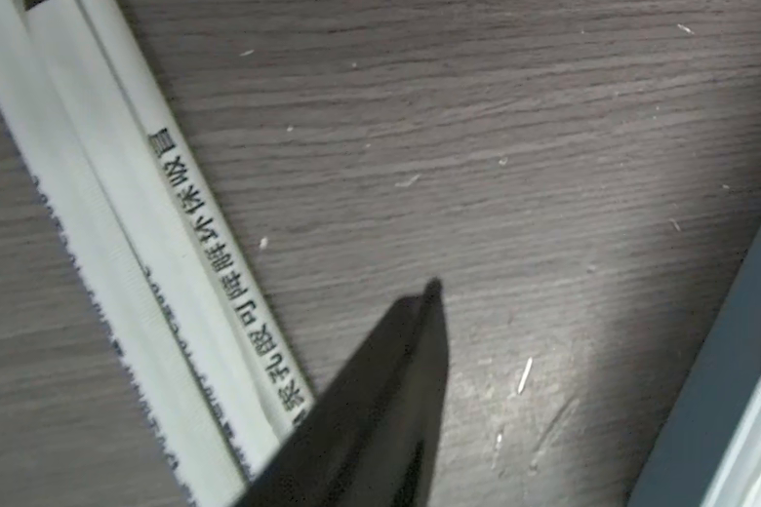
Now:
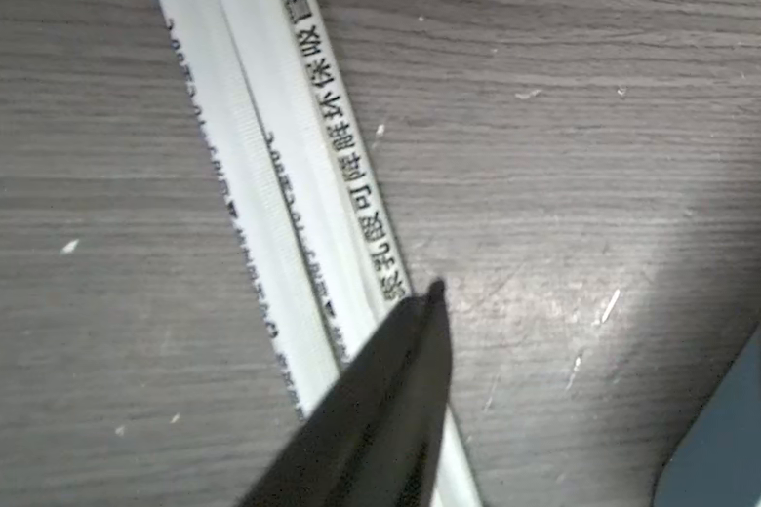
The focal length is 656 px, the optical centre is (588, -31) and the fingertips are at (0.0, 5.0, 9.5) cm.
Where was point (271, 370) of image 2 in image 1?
[179, 503]
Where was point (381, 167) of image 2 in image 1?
[268, 279]
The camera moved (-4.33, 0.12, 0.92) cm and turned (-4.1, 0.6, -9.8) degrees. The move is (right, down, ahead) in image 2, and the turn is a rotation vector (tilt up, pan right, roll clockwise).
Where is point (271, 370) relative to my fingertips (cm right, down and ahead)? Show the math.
In image 1: (179, 503)
Lens distortion: small
Corrected for the turn = (179, 503) rotated by (4.1, -0.6, 9.8) degrees = (112, 360)
Parallax in x = 112 - 271 = -159 px
Pixels from centre = 112 - 588 = -476 px
Depth = (focal length * move right - pixels from centre * move ahead) / parallax = (656 * (-4.33) - (-476) * 0.92) / (-159) = (-2840.48 - (-437.92)) / (-159) = -2402.56 / (-159) = 15.1 cm
Right of the camera ≈ -7.3 cm
Down from the camera ≈ 8.7 cm
From the fingertips = (right, down, depth) - fingertips = (-7.3, 8.7, 15.1) - (0.0, 5.0, 9.5) = (-7.3, 3.7, 5.6) cm
Between the fingers? no
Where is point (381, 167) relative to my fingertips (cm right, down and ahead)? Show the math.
In image 1: (268, 279)
Lens distortion: small
Corrected for the turn = (268, 279) rotated by (4.1, -0.6, 9.8) degrees = (225, 168)
Parallax in x = 225 - 381 = -156 px
Pixels from centre = 225 - 588 = -363 px
Depth = (focal length * move right - pixels from centre * move ahead) / parallax = (656 * (-4.33) - (-363) * 0.92) / (-156) = (-2840.48 - (-333.96)) / (-156) = -2506.52 / (-156) = 16.1 cm
Right of the camera ≈ -5.1 cm
Down from the camera ≈ 4.6 cm
From the fingertips = (right, down, depth) - fingertips = (-5.1, 4.6, 16.1) - (0.0, 5.0, 9.5) = (-5.1, -0.4, 6.6) cm
Between the fingers? no
